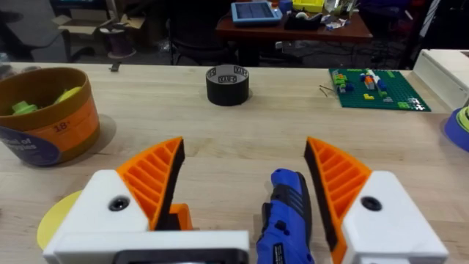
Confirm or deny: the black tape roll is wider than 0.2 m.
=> no
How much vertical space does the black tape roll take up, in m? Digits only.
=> 0.049
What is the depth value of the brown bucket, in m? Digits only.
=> 0.360
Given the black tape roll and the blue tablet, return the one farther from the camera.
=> blue tablet
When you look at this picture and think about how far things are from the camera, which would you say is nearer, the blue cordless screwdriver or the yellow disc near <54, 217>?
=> blue cordless screwdriver
